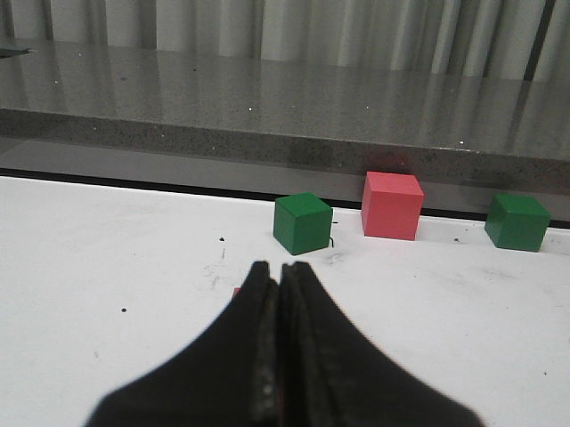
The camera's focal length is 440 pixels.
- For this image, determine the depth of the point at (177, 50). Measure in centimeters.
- 117.3 centimeters.
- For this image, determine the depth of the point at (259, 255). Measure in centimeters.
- 47.4 centimeters.
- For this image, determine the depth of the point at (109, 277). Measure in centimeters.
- 42.3 centimeters.
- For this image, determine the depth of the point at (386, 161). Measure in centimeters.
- 56.0 centimeters.
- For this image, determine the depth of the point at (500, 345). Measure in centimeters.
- 37.2 centimeters.
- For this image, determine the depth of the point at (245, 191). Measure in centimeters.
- 60.4 centimeters.
